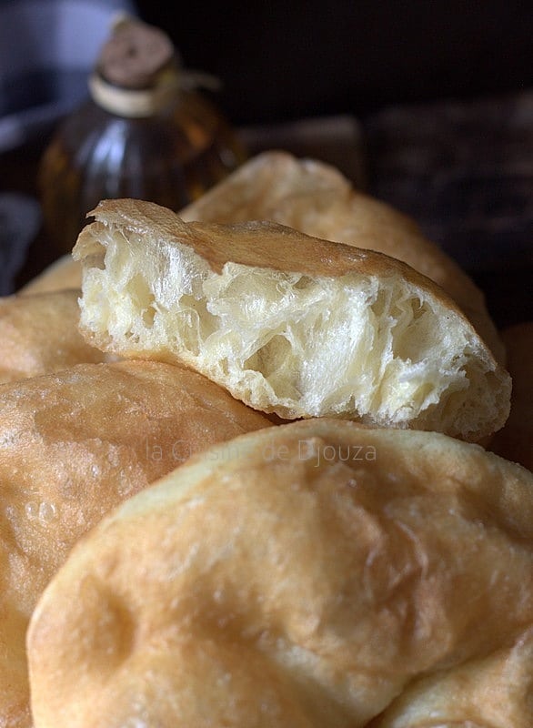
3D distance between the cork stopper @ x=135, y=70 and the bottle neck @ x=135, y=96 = 11 mm.
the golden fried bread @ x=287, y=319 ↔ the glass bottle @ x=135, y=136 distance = 197 mm.
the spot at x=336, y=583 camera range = 315 mm.
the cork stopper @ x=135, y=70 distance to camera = 507 mm.
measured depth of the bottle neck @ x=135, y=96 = 514 mm.
